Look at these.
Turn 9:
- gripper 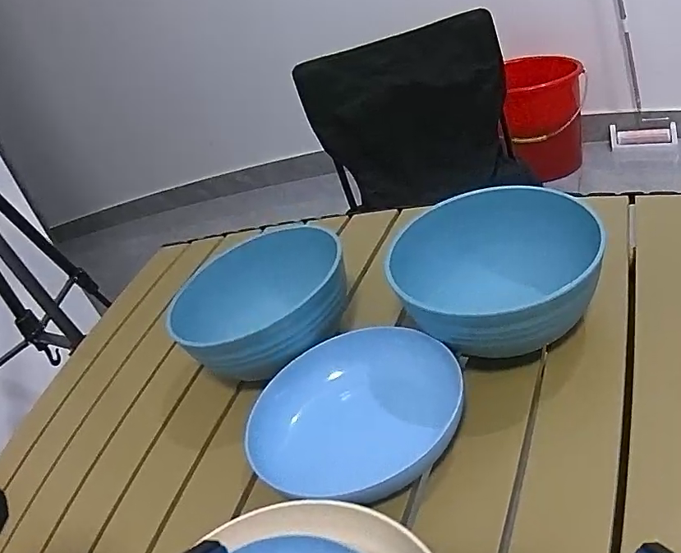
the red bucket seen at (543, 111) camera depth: 148 centimeters
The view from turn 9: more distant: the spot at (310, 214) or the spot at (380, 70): the spot at (310, 214)
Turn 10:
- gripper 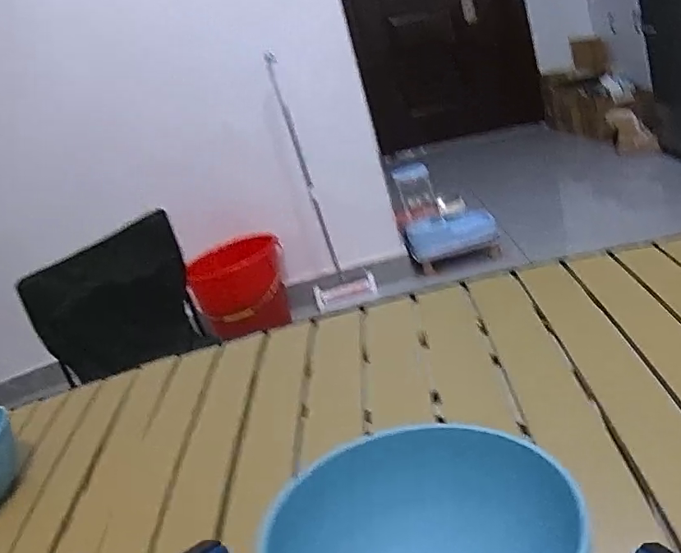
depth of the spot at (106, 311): 120 centimeters
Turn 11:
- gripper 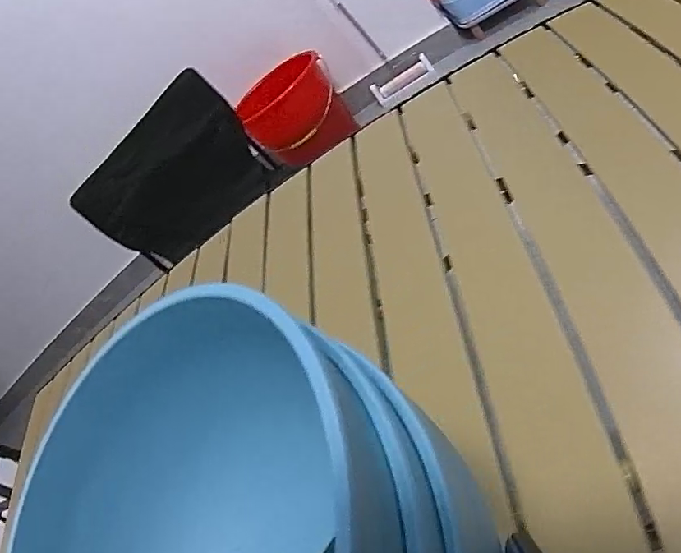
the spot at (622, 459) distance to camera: 23 centimeters
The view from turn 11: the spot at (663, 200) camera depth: 30 centimeters
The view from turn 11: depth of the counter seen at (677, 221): 28 centimeters
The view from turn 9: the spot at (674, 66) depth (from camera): 149 centimeters
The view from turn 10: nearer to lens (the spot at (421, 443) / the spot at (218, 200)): the spot at (421, 443)
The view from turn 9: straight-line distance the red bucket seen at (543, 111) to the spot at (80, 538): 143 centimeters
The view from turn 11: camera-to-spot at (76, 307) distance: 236 centimeters
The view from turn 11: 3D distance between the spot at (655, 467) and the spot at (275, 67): 180 centimeters
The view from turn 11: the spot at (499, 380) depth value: 29 centimeters
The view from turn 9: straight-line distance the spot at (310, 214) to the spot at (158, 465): 158 centimeters
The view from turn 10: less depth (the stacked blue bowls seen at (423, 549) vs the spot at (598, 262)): the stacked blue bowls seen at (423, 549)
